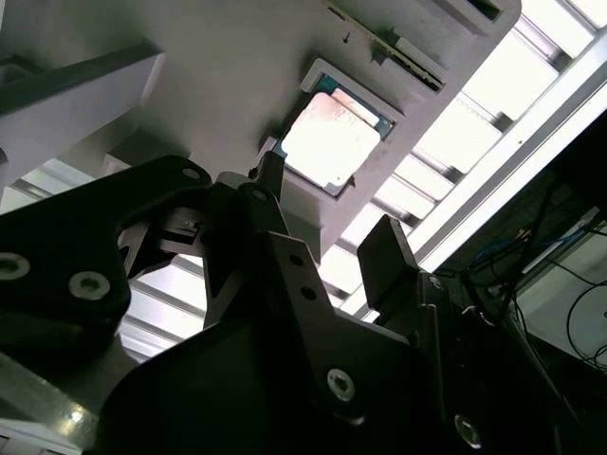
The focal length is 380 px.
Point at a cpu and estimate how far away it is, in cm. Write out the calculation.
Position in the image: (332, 142)
Endpoints: (297, 118), (359, 166)
Size in the image = sqrt((359 - 297)^2 + (166 - 118)^2) = 78 px
Real size ≈ 4.3 cm
Distance from the camera = focal length * real size / size in the image = 380 * 4.3 / 78 = 20.9 cm
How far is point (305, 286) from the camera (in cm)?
8.4
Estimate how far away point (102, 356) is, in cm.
6.5
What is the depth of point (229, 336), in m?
0.072
